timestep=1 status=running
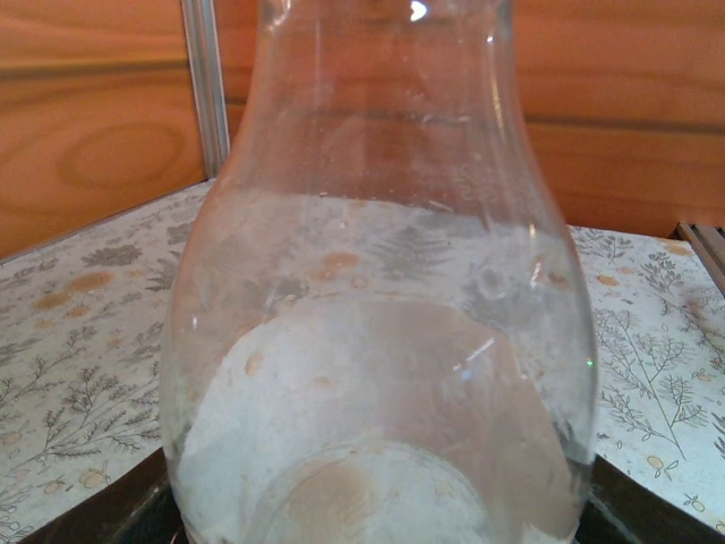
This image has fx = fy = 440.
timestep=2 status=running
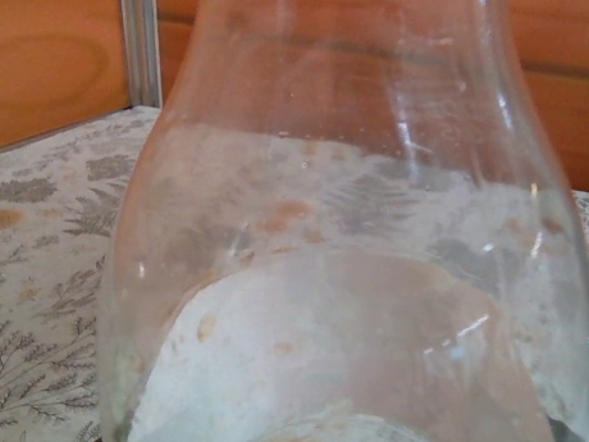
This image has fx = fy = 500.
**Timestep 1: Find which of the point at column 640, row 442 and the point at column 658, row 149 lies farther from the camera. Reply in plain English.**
The more distant is the point at column 658, row 149.

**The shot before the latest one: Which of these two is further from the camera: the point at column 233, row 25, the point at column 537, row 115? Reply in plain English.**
I'd go with the point at column 233, row 25.

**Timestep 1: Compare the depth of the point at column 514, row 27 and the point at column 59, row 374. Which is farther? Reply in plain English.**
The point at column 514, row 27 is deeper.

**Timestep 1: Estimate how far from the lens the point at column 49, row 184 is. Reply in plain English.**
Somewhere near 55.4 centimeters.

